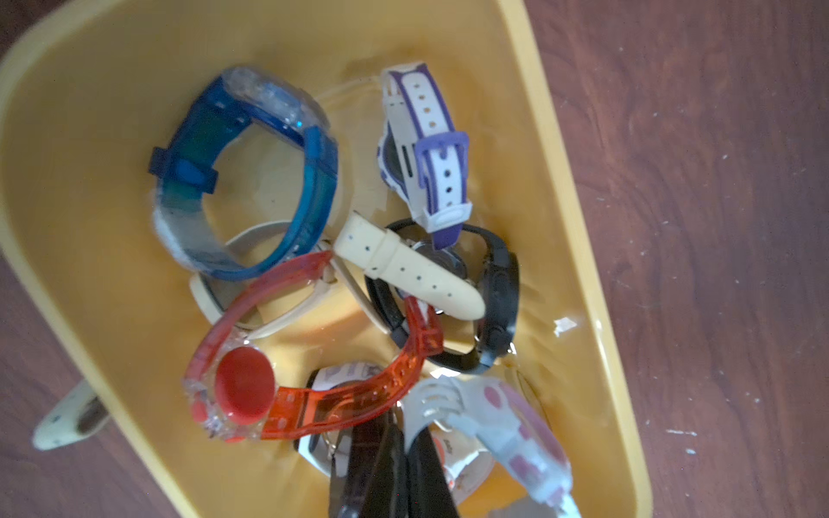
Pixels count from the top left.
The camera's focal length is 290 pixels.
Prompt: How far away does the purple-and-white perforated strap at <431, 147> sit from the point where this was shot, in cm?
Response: ~9.8 cm

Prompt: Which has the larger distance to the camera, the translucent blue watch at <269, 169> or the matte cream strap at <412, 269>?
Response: the translucent blue watch

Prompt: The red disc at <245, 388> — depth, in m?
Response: ~0.117 m

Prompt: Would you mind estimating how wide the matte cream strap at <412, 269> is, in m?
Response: ~0.014 m

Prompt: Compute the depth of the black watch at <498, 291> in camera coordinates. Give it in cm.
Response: ~11.5 cm

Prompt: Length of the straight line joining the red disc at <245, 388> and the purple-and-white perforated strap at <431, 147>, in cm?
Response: ~11.3 cm

